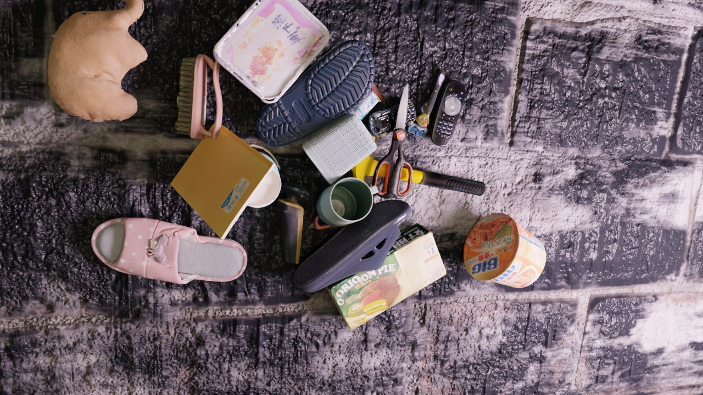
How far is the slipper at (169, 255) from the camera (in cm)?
91.8
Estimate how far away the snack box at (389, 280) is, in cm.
104.3
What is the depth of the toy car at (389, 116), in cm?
99.9
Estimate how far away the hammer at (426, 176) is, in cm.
104.3
